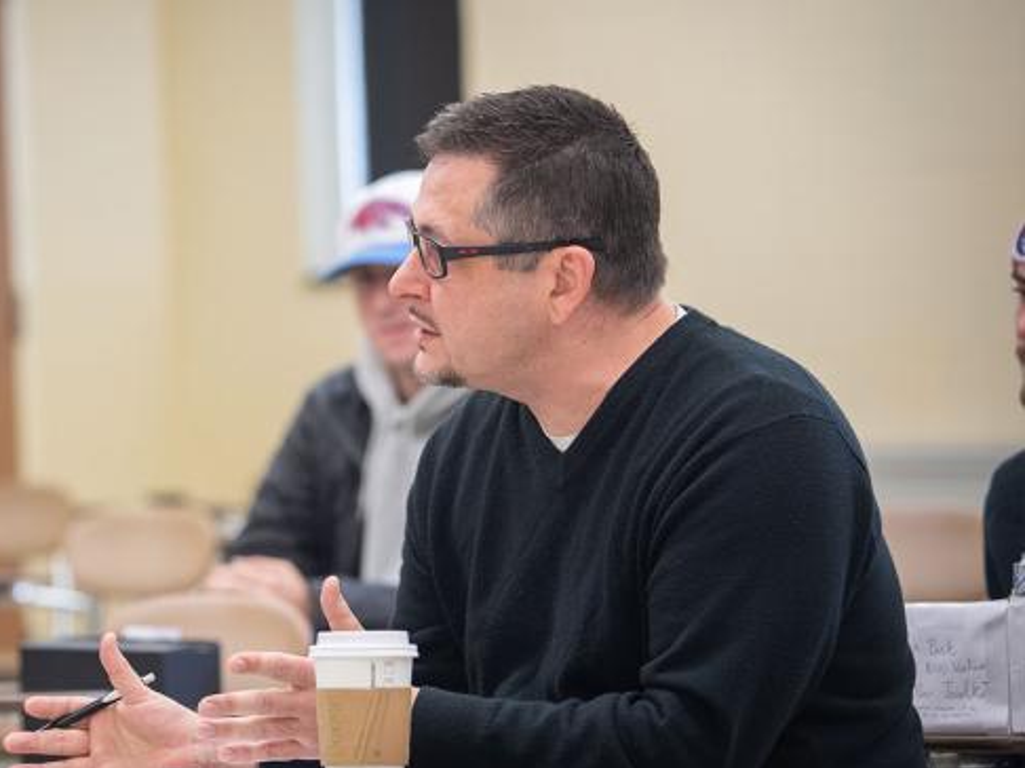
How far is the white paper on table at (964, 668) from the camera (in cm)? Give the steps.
Edge pixels: (964, 602), (964, 736)
Physical size: about 16.3 cm
Size in the image = 736 - 602 = 134 px
Focal length: about 4100 px
Depth = focal length * physical size / size in the image = 4100 * 16.3 / 134 = 498.7 cm
